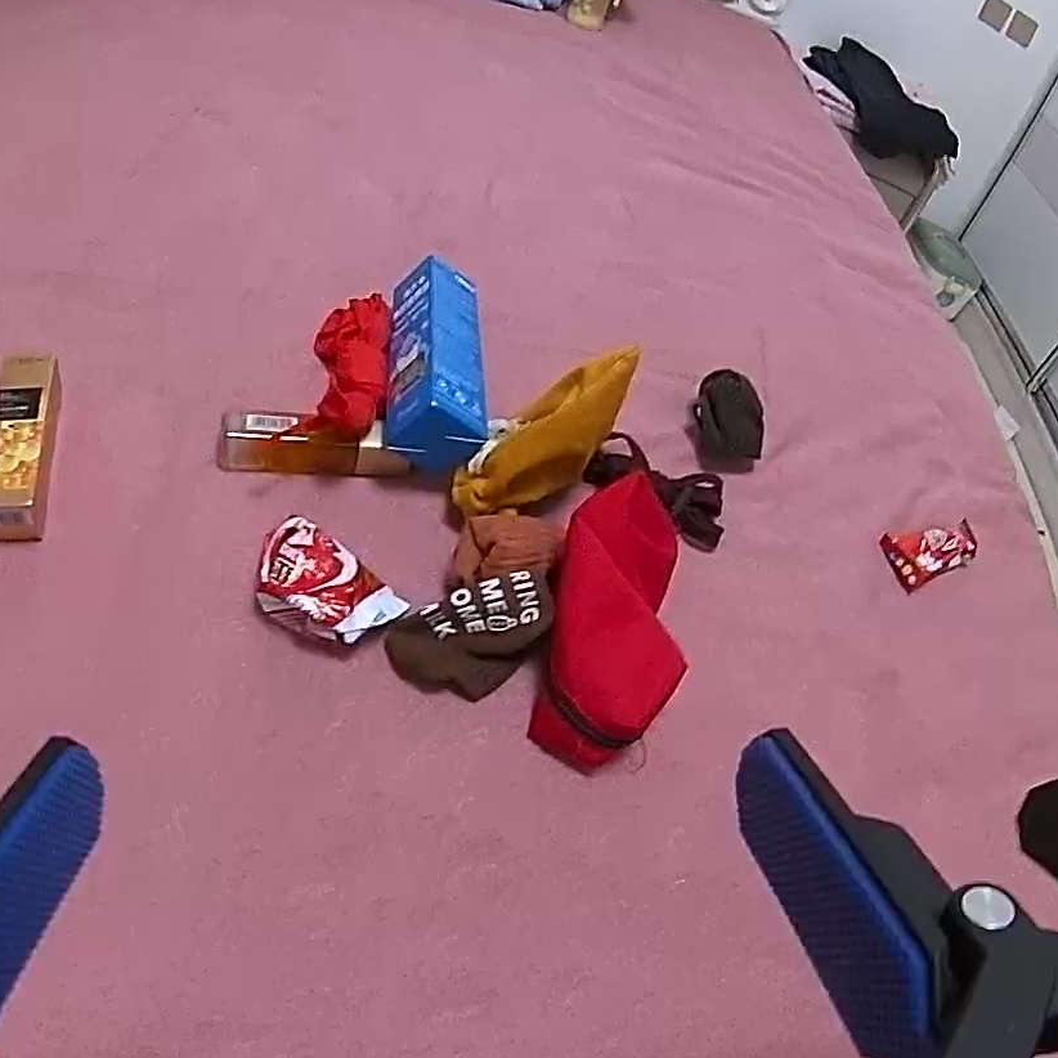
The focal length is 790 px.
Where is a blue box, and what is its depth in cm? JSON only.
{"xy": [434, 422], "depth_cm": 45.5}
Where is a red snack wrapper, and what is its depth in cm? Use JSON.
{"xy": [321, 591], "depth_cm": 41.0}
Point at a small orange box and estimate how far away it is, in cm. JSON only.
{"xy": [13, 480], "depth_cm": 40.3}
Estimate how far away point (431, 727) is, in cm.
40.7
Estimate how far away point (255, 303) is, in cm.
57.3
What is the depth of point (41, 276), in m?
0.56
